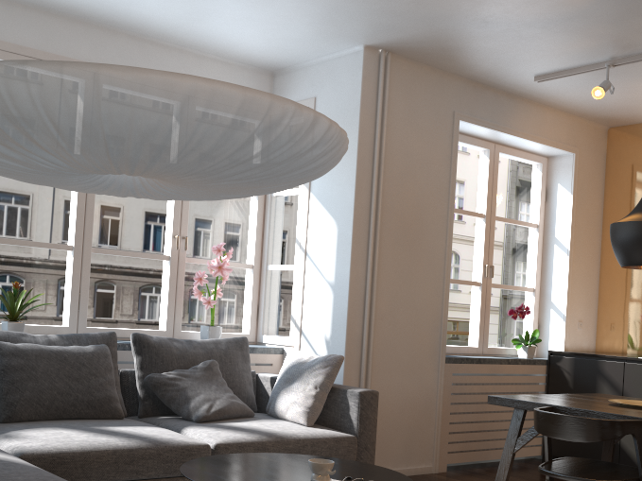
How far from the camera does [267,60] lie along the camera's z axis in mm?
5886

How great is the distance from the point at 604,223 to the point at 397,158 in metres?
2.49

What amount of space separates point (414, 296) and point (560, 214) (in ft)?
6.33

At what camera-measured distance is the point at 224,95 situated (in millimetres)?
2200

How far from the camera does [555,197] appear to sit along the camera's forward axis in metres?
7.04

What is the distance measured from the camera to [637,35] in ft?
16.5

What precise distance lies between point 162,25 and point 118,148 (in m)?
3.16

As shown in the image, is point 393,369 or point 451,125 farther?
point 451,125

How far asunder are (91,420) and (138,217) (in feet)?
167

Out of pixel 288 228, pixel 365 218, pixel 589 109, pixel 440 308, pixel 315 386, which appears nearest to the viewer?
pixel 315 386

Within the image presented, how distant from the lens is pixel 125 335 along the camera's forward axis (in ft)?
17.4

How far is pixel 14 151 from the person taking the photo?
2414 millimetres

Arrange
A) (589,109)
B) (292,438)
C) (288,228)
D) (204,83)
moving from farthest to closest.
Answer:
1. (288,228)
2. (589,109)
3. (292,438)
4. (204,83)

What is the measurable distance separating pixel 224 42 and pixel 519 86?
2171 mm

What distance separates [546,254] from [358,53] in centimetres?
261

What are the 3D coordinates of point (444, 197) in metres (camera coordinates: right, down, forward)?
(0.86, -0.29, 5.92)

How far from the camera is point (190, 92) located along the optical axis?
215 centimetres

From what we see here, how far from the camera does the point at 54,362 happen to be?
4189 millimetres

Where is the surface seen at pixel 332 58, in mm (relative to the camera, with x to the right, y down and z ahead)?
(72, -1212, 5681)

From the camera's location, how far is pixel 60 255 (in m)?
52.6

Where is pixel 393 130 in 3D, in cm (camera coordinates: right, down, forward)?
(48, -72, 561)

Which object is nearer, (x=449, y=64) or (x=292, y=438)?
(x=292, y=438)
